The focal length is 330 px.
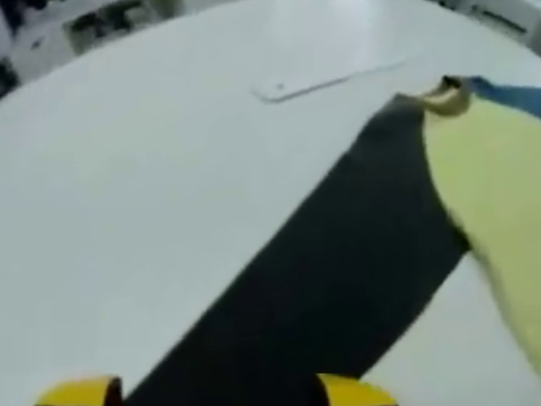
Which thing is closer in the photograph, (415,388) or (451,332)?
(415,388)

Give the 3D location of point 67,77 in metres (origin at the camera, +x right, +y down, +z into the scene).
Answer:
(-0.446, -0.306, 0.613)

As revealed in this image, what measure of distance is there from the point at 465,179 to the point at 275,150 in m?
0.194

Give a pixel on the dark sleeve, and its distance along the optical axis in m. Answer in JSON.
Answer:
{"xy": [310, 282], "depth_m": 0.228}

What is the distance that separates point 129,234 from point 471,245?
0.295 meters

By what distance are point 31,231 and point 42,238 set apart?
0.027 m

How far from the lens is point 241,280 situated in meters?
0.233

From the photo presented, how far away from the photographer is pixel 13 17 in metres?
2.447

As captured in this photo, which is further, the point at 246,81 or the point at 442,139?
the point at 246,81

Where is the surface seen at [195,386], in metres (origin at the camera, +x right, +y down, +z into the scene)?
(-0.044, 0.115, 0.180)

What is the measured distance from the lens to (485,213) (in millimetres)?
252

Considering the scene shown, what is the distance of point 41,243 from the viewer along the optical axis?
0.275 m

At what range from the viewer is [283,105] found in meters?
0.393

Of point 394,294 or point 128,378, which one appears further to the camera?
point 394,294

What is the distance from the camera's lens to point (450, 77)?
41.0 cm

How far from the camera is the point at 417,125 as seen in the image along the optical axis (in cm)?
34.1

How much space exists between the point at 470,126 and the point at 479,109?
58mm

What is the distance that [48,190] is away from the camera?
0.333 m
